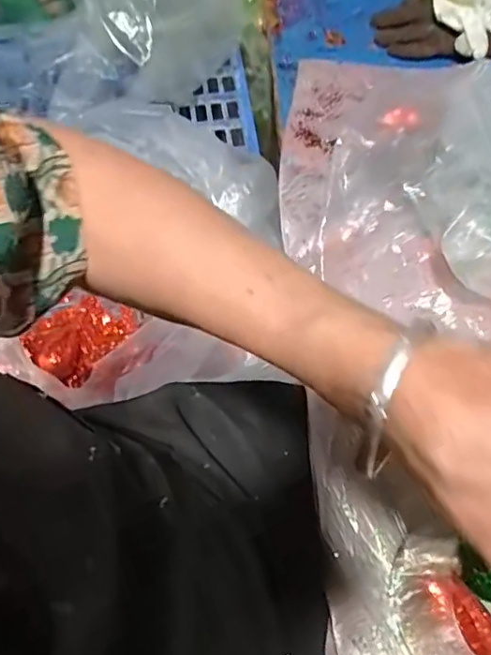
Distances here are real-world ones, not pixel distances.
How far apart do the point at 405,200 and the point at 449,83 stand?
0.096 m

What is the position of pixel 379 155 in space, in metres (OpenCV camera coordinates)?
(0.115, -0.147, 0.454)

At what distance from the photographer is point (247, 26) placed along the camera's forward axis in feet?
3.211

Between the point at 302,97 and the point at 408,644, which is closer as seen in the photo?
the point at 408,644

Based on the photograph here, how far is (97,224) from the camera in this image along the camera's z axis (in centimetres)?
23.2

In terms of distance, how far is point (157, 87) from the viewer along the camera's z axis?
1.001 meters

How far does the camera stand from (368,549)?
0.383 meters

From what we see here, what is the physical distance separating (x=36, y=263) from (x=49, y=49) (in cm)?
93.2

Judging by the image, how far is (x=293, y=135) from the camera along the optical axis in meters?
0.560

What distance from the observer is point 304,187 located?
20.64 inches

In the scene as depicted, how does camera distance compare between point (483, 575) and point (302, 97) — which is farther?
point (302, 97)

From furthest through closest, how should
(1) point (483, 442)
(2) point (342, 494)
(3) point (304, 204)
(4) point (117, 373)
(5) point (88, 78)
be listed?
(5) point (88, 78)
(4) point (117, 373)
(3) point (304, 204)
(2) point (342, 494)
(1) point (483, 442)

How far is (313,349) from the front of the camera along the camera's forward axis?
0.192 m

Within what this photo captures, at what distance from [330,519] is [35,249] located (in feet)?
0.926

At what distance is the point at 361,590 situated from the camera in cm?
36.9

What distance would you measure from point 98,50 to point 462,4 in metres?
0.571

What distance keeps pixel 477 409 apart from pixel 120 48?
34.17 inches

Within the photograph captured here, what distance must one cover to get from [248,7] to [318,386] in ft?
3.174

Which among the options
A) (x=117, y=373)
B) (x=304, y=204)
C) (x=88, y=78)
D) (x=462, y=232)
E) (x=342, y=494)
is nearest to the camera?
(x=342, y=494)

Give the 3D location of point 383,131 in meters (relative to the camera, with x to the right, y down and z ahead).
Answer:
(0.116, -0.163, 0.443)

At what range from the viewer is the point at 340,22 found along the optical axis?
2.099ft

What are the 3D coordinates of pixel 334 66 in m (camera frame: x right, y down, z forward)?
(0.100, -0.289, 0.590)

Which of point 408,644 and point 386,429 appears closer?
point 386,429
